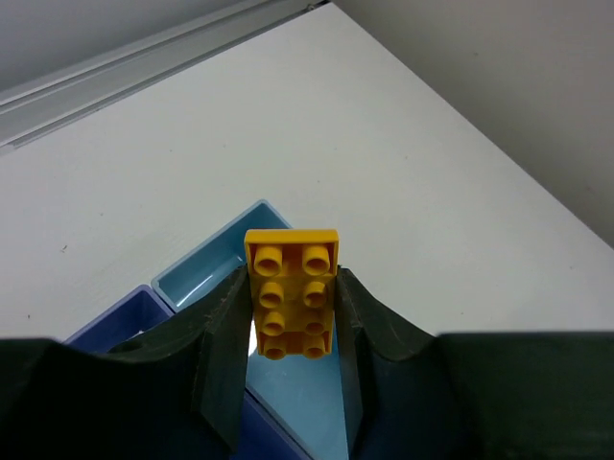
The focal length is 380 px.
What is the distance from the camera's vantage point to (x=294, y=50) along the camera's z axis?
15.09 inches

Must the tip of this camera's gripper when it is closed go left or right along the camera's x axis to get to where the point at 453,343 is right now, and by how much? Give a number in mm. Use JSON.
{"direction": "right", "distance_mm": 21}

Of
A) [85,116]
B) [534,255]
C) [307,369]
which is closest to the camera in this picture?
[307,369]

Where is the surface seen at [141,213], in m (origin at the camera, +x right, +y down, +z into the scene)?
(-0.113, -0.011, 0.249)

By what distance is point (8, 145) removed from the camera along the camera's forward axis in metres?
0.237

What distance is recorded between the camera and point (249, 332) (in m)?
0.135

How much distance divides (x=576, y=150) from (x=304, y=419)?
43.9 centimetres

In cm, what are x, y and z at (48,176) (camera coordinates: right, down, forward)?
(-16.7, -3.4, 23.7)

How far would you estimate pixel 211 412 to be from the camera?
0.083 m

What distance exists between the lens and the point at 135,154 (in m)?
0.266

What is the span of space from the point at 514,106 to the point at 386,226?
267mm

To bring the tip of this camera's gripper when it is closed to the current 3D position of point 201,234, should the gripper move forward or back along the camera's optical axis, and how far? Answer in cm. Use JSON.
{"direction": "forward", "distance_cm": 10.9}

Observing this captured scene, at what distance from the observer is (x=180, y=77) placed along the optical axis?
1.026ft

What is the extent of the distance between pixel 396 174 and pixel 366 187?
0.040 metres

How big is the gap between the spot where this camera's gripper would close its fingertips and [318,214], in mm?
156

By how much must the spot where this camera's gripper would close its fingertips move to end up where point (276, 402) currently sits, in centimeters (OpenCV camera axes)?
(-1.3, 8.5, 7.4)

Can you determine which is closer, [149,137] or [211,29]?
[149,137]

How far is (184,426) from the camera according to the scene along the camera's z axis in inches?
2.62

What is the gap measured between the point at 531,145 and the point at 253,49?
354mm

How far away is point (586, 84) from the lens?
1.306 ft

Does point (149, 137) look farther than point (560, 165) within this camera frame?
No

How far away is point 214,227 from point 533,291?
0.984ft

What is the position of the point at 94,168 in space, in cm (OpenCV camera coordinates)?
(-14.5, -4.2, 25.1)

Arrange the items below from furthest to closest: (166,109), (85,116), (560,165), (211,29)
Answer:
(560,165) > (211,29) > (166,109) > (85,116)

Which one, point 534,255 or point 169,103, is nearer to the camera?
point 169,103

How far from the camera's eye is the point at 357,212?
31.8cm

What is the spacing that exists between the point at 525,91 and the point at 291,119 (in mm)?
291
